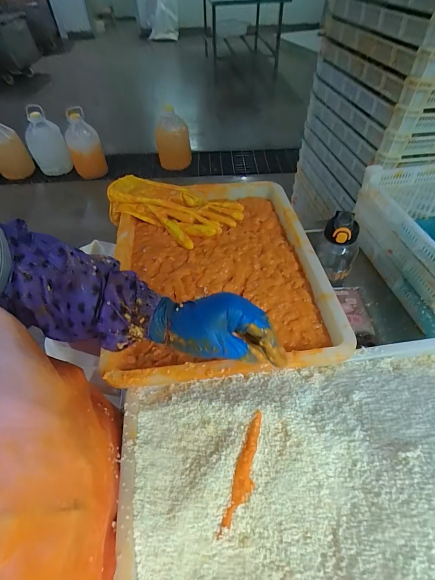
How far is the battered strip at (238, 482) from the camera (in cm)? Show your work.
Opposite edges: (258, 410), (227, 530)
Physical size: about 14.3 cm
Size in pixels = sqrt((258 - 227)^2 + (530 - 410)^2) = 124 px
Focal length: about 310 px
Distance = focal length * physical size / size in pixels = 310 * 14.3 / 124 = 35.8 cm
